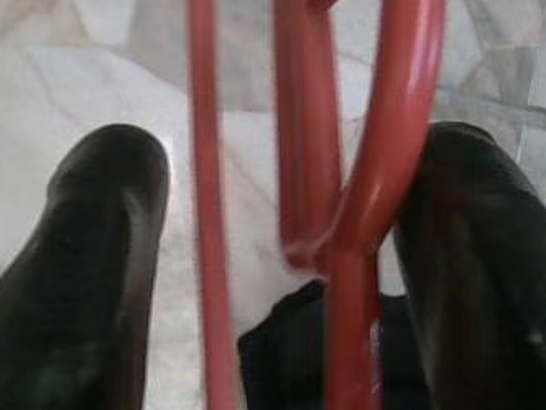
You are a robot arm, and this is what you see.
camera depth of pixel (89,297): 0.064 m.
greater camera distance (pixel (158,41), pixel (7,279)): Pixel (158,41).
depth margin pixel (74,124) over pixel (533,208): 0.749 m.
